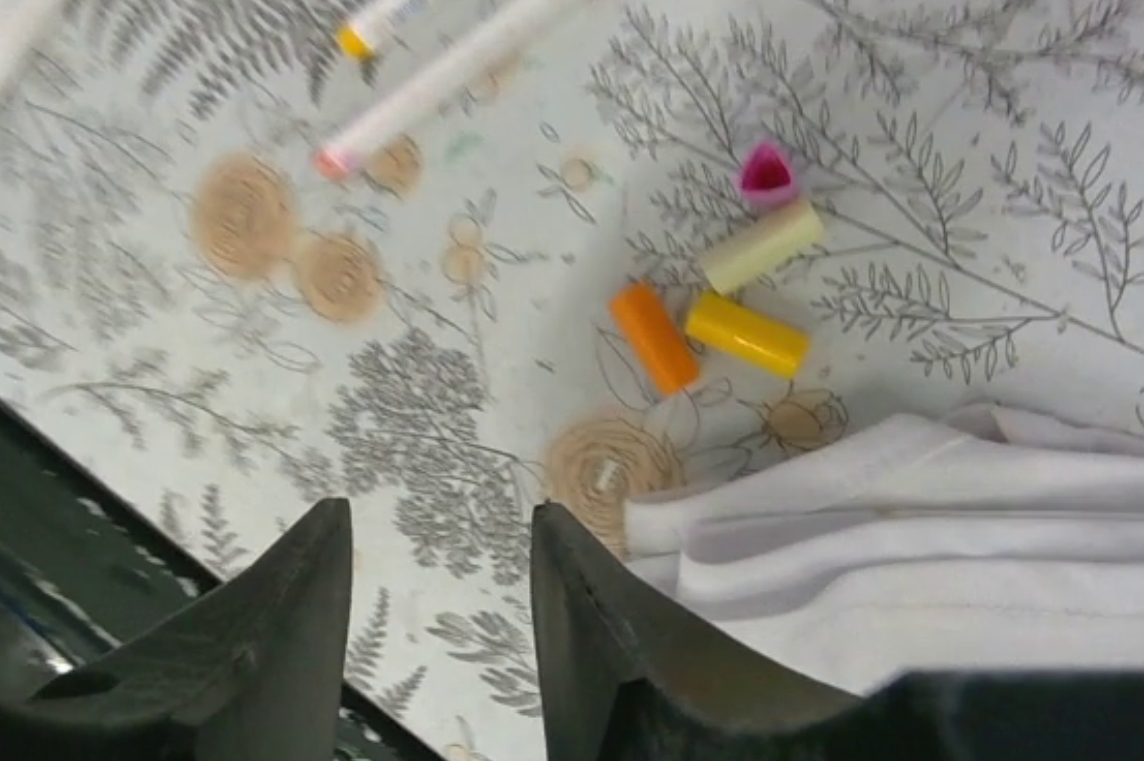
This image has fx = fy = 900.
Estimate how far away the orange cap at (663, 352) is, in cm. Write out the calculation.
True size ~ 3.1 cm
Edges: (625, 288), (684, 387)
Size in pixels = sqrt((684 - 625)**2 + (387 - 288)**2) = 115 px
Depth = focal length * true size / size in pixels = 900 * 3.1 / 115 = 24.3 cm
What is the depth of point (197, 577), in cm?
32.2
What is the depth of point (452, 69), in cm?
25.3
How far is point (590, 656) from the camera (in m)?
0.09
